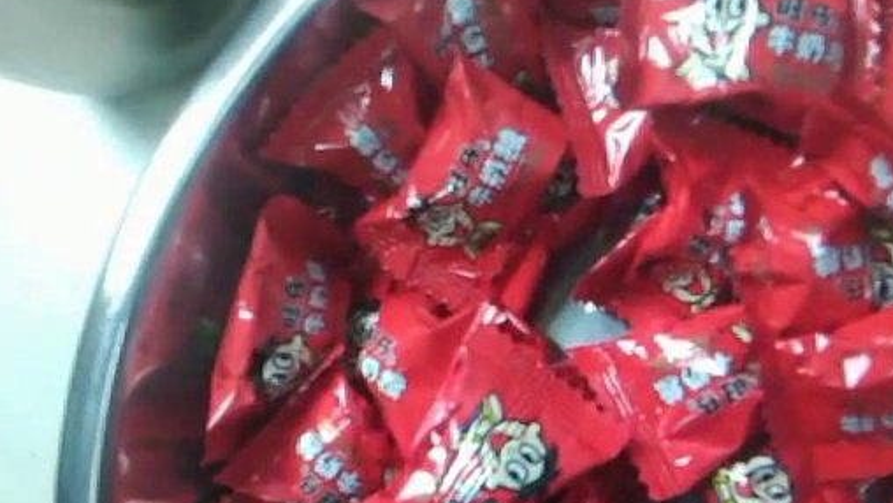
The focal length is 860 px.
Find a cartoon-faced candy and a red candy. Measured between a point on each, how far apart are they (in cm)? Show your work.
Cartoon-faced candy: at (716, 27), depth ≈ 13.1 cm
Red candy: at (294, 291), depth ≈ 15.0 cm
Offset across the image ≈ 7.8 cm
Depth offset = 15.0 - 13.1 = 1.9 cm
Straight-line distance = √(offset across the image² + depth offset²) = √(7.8² + 1.9²) = 8.0 cm
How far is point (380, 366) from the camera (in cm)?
15.1
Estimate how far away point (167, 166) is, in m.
0.143
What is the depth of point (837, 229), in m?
0.129
